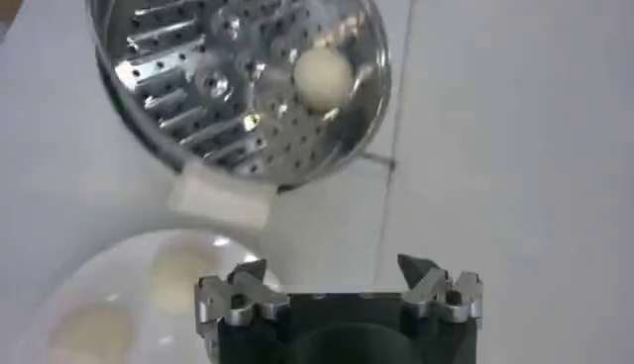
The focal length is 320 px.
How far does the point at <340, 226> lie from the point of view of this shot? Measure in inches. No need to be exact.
22 in
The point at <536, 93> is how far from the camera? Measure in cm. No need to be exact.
88 cm
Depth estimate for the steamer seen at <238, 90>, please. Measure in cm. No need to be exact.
36 cm
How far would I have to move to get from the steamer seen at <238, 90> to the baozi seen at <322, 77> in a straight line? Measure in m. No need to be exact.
0.10 m
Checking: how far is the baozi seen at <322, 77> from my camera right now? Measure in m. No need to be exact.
0.37 m
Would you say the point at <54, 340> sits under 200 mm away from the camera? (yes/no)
No
